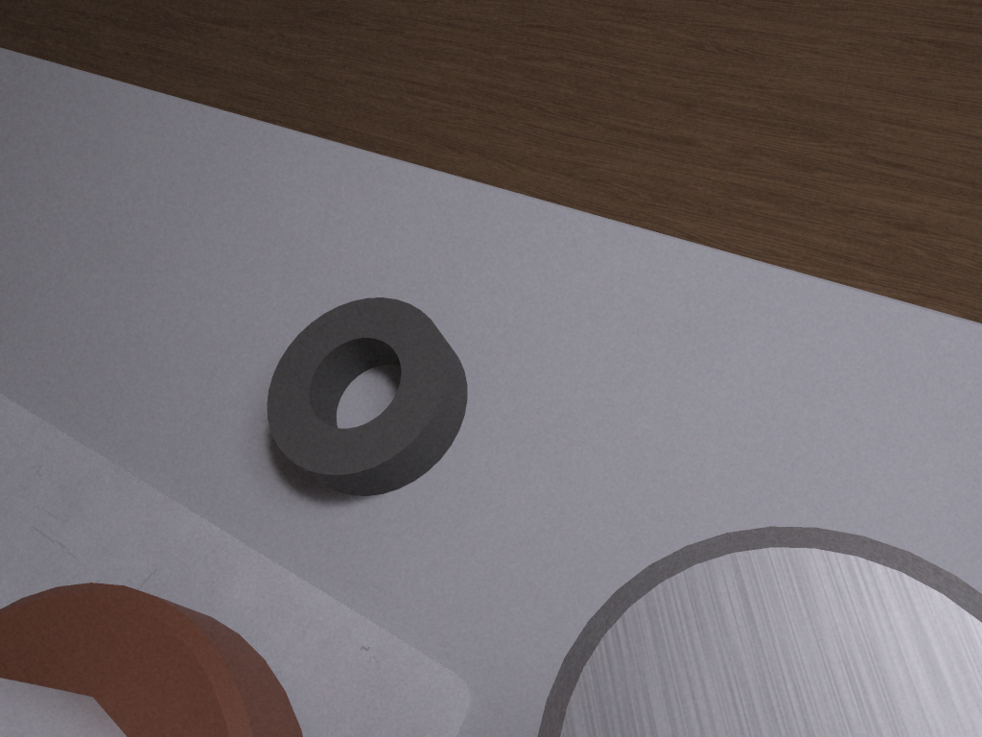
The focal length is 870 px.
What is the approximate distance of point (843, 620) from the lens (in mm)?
105

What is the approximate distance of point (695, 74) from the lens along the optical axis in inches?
45.00

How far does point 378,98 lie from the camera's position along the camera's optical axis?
1319 mm

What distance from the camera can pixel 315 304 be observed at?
321 millimetres

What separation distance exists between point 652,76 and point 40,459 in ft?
3.339

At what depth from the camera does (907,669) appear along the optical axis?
0.101m

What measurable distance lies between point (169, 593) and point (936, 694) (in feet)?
0.793

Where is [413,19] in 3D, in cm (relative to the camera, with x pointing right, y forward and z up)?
(-12.3, 138.0, 55.5)

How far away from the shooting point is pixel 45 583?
0.979ft

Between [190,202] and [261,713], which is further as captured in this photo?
[190,202]

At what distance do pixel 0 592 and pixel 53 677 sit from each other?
0.082 m

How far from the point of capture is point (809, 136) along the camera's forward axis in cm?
104.2

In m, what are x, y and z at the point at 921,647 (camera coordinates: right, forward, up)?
(0.050, 0.101, -0.033)

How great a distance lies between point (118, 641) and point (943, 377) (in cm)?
23.7

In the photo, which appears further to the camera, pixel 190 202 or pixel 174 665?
pixel 190 202

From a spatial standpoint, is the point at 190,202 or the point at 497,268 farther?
the point at 190,202

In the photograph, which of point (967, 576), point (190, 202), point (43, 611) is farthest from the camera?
point (190, 202)

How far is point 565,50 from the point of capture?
1240mm

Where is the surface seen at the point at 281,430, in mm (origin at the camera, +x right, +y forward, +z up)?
(-66, 275, -20)

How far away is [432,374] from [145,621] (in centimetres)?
10.6

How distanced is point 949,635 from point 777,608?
0.063 ft

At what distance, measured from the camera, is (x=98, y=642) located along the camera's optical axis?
0.239 meters

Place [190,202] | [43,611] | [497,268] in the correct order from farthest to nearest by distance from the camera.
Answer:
[190,202], [497,268], [43,611]
